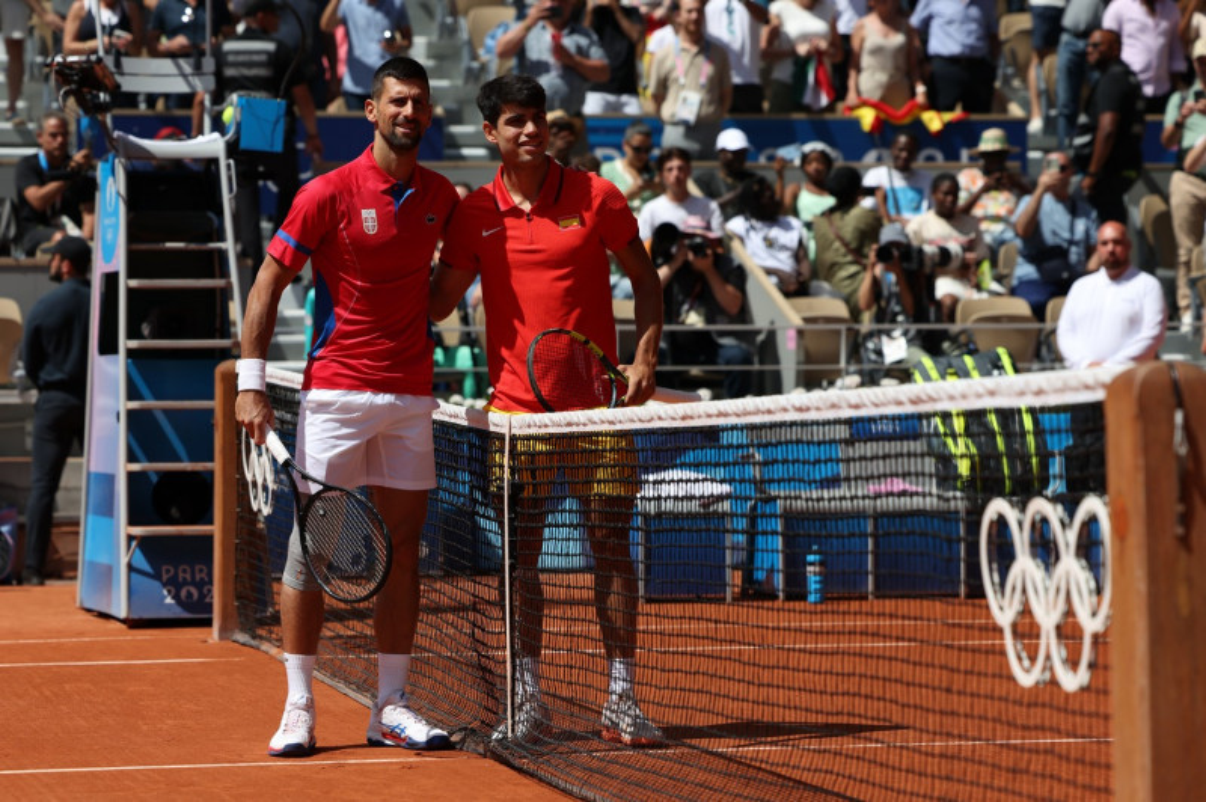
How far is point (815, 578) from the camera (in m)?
11.457
